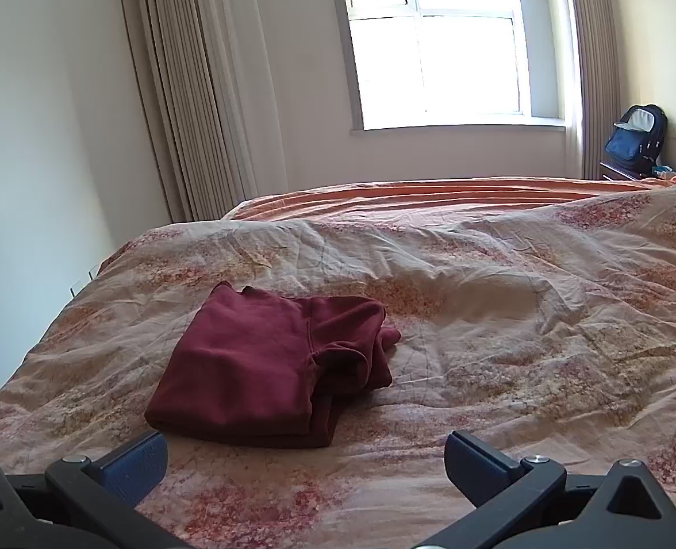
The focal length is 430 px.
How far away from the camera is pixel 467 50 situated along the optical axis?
2951mm

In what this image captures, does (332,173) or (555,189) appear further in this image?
(332,173)

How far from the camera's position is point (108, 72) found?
214.9 centimetres

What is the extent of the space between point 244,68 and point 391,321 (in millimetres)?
2476

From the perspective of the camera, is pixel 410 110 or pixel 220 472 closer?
pixel 220 472

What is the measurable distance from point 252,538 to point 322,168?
9.019 ft

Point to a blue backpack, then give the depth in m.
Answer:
[637,133], 1.975 m

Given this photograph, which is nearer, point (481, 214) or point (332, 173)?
point (481, 214)

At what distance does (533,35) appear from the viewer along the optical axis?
287.1 cm

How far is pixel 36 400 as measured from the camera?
19.92 inches

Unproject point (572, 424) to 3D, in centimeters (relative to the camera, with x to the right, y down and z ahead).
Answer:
(25.1, 14.8, 38.4)

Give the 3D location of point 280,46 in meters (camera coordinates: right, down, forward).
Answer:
(-0.348, -1.533, 2.558)

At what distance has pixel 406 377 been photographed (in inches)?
19.96

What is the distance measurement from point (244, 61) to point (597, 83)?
235.4 cm

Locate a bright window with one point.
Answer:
(433, 33)

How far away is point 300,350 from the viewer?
1.687 feet

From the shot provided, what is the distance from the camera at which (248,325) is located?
0.551 m

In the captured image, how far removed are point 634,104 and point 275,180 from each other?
2.553 meters

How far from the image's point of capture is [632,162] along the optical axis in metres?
1.987
